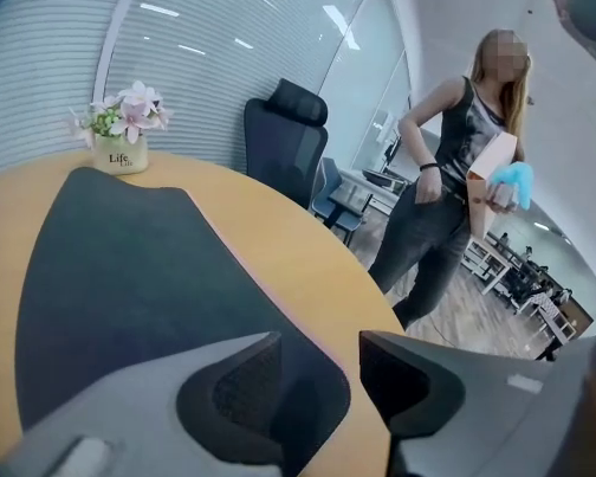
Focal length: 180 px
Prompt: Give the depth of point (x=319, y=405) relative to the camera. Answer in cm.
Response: 10.3 cm

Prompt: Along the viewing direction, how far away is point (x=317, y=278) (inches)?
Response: 9.3 in

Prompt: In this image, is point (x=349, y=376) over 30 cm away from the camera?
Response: No

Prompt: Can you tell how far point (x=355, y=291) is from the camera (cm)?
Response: 23.6 cm

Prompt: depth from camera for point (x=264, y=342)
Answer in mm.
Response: 78 mm

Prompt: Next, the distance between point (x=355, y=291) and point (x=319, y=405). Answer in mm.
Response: 158 mm

